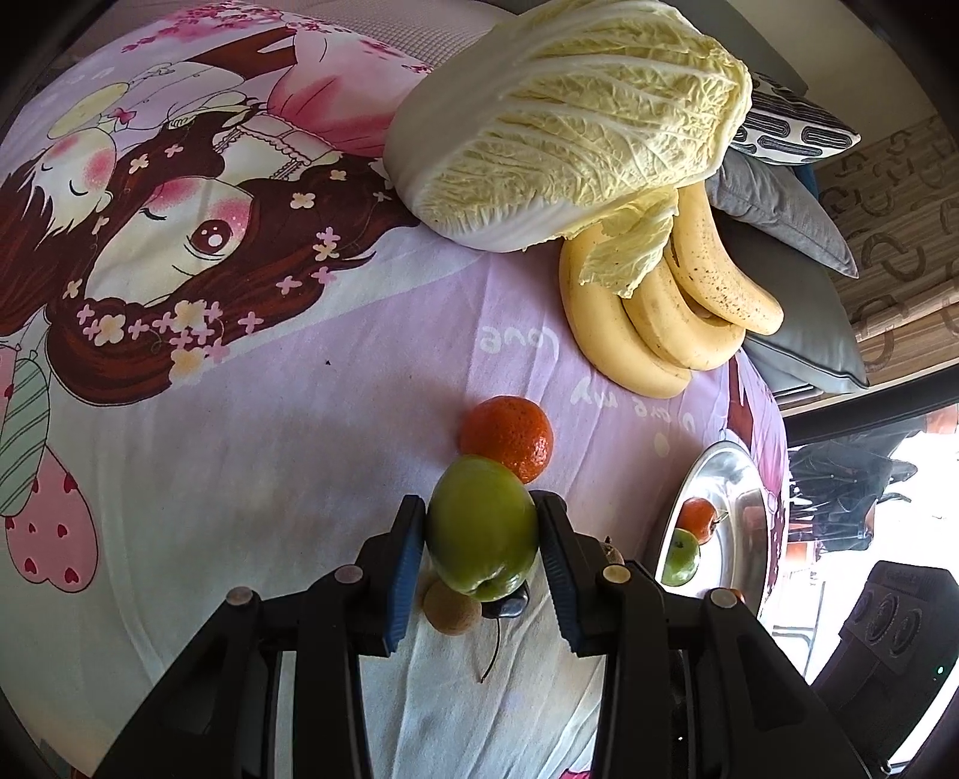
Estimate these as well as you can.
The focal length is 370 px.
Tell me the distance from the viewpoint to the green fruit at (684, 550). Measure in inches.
7.4 inches
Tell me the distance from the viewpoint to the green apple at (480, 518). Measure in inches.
4.1 inches
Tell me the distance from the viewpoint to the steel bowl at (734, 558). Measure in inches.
10.9 inches
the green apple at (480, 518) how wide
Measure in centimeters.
3.6 centimeters
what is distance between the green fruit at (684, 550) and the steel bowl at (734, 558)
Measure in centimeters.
16.8 centimeters
